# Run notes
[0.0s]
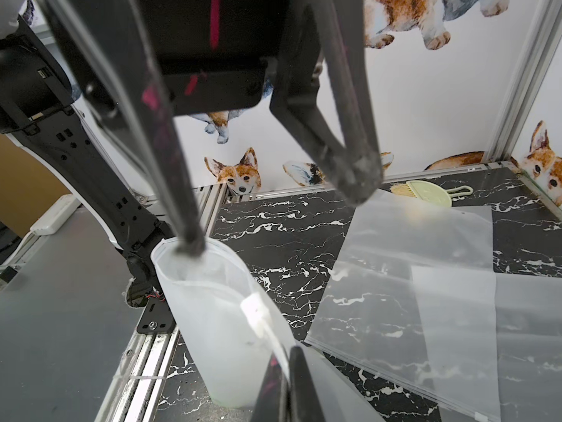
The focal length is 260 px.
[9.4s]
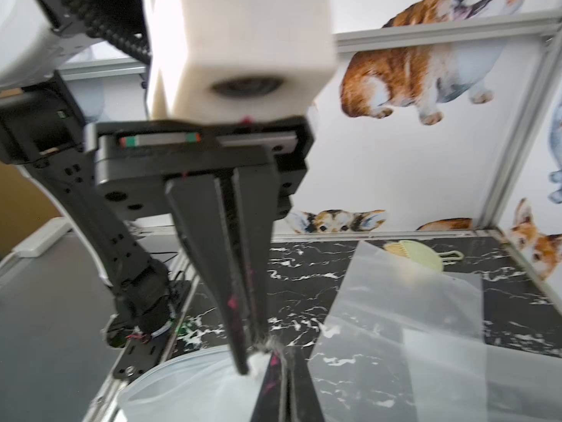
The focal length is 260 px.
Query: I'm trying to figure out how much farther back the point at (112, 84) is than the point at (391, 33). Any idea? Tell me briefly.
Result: Roughly 13.2 centimetres.
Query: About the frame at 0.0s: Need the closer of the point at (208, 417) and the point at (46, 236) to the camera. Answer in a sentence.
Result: The closer one is the point at (208, 417).
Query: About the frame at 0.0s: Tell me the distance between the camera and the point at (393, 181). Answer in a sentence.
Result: It's about 64.4 centimetres away.
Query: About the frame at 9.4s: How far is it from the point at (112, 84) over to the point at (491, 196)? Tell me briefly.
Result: roughly 93.0 centimetres
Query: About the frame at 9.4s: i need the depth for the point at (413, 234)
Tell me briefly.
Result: 66.1 centimetres or so.
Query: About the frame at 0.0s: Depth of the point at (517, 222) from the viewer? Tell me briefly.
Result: Somewhere near 47.4 centimetres.
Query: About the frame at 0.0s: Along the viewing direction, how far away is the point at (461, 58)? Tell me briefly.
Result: Looks like 51.4 centimetres.
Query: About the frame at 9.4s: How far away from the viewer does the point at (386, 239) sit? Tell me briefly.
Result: Depth: 65.3 centimetres.
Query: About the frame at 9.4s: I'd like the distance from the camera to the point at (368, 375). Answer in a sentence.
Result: The point at (368, 375) sits about 40.3 centimetres away.
